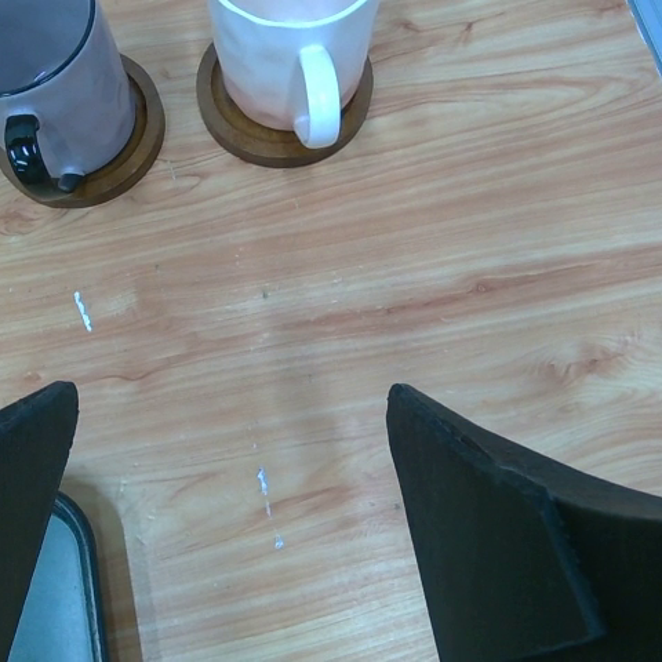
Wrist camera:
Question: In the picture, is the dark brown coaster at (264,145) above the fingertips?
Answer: Yes.

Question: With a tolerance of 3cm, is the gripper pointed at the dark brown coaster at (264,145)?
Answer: No.

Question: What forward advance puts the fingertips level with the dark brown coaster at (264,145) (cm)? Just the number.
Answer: 21.0

